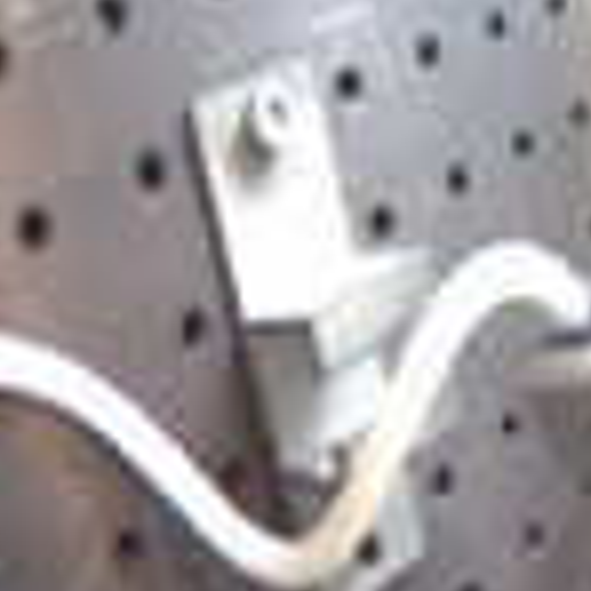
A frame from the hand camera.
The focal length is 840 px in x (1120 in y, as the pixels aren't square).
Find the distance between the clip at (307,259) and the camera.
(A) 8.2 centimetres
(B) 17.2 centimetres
(B) 17.2 centimetres
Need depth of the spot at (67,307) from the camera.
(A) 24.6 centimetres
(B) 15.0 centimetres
(B) 15.0 centimetres
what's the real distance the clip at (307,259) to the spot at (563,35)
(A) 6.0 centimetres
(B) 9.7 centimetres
(B) 9.7 centimetres
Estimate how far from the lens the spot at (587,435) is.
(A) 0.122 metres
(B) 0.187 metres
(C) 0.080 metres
(A) 0.122 metres
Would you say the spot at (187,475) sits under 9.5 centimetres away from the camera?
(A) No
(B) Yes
(A) No
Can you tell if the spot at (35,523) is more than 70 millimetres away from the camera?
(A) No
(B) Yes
(B) Yes
